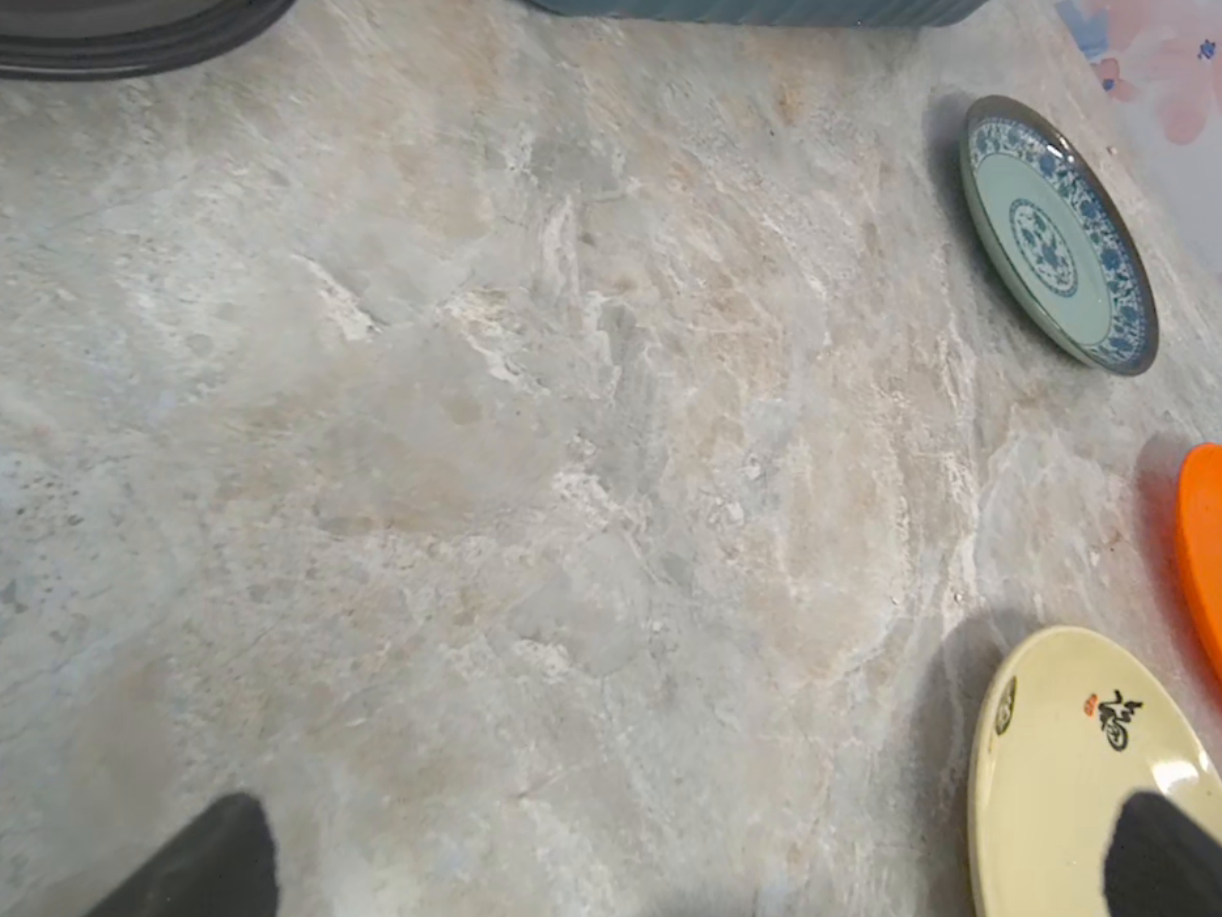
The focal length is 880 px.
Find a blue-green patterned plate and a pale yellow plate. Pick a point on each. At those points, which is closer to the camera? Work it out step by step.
Blue-green patterned plate: pixel (1048, 224), depth ≈ 46.2 cm
Pale yellow plate: pixel (1082, 735), depth ≈ 30.6 cm
Depths: 30.6 < 46.2
Closer to the camera: pale yellow plate
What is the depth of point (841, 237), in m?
0.348
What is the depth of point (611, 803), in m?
0.199
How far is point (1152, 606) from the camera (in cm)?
37.6
